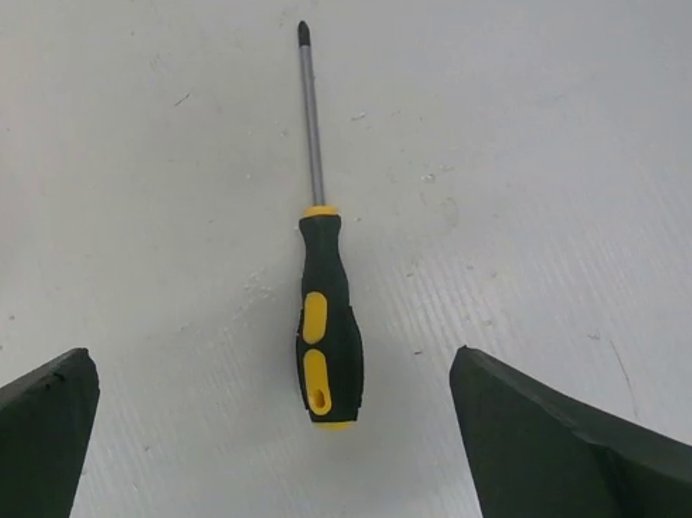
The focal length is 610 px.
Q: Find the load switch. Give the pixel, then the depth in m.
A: Not visible.
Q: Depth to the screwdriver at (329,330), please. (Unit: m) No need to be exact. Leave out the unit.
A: 0.27
